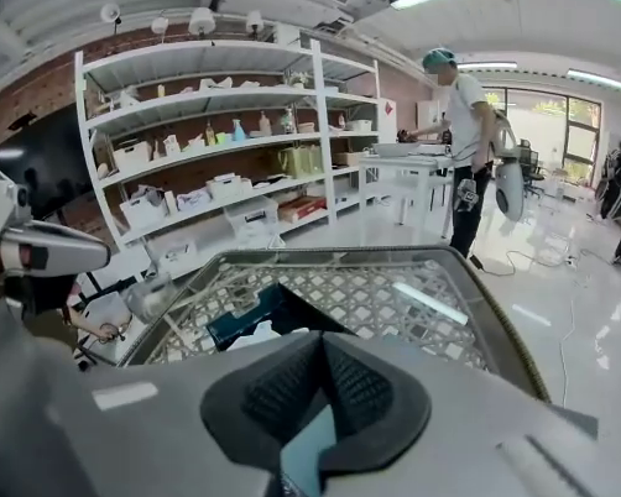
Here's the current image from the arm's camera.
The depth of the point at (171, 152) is 109.5 cm.
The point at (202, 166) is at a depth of 172.6 cm.
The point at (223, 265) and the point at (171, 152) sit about 124.3 cm from each other.
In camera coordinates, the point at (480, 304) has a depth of 24.8 cm.
